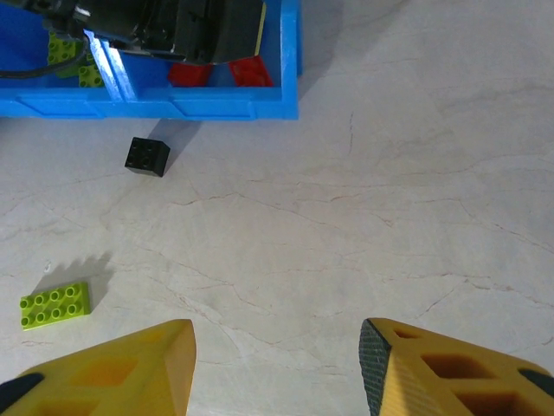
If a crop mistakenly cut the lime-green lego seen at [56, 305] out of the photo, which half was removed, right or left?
left
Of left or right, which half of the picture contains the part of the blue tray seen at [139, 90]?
left
